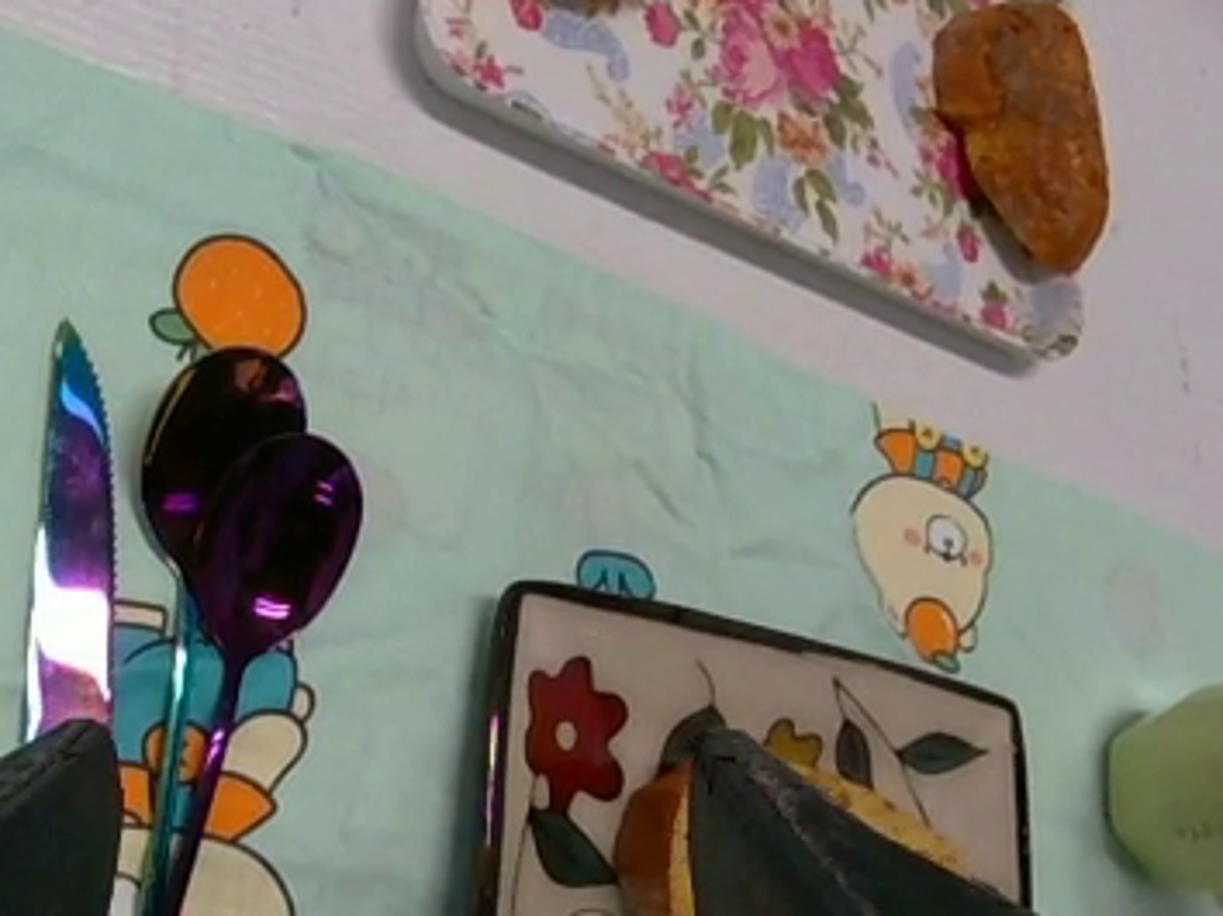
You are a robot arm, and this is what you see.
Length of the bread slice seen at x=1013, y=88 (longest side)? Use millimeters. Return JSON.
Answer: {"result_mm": 98}
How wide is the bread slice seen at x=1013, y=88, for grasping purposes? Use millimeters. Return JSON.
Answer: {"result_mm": 48}
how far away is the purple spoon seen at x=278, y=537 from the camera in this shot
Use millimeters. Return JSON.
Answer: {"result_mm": 314}
